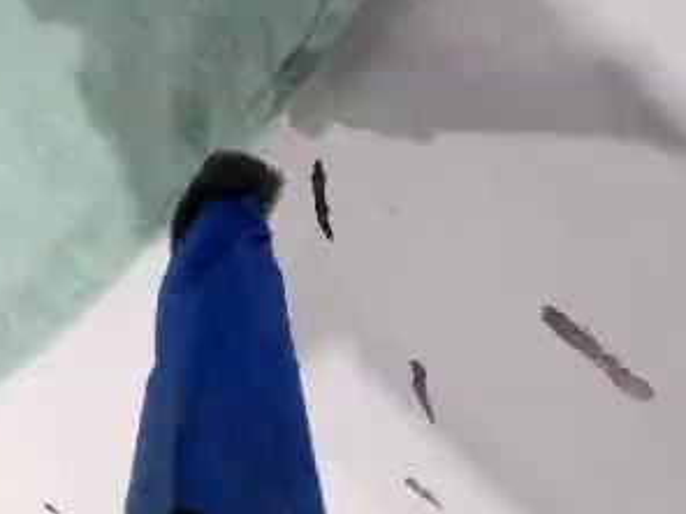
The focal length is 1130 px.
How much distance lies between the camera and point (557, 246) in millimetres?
180

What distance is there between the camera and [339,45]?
7.35 inches

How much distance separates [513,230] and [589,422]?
3.4cm

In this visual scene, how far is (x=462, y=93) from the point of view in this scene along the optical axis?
0.178 m

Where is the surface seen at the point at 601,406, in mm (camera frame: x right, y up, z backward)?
(40, -24, -187)

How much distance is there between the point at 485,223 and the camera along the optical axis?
185mm

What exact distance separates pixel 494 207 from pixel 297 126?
3.7 cm

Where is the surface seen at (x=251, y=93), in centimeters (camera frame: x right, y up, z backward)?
(-1.6, 2.8, -19.8)

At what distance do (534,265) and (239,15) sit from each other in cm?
6.4

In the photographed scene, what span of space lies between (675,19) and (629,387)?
0.187 feet

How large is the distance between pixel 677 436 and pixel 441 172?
5.4 centimetres

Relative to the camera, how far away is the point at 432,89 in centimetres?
18.1

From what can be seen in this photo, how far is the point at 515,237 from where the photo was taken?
18.3 centimetres

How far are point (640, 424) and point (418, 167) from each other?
0.173 feet

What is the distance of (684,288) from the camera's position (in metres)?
0.172

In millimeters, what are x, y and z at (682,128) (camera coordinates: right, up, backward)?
(45, 17, -163)

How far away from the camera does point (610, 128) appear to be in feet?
0.552

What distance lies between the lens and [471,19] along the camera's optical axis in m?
0.173
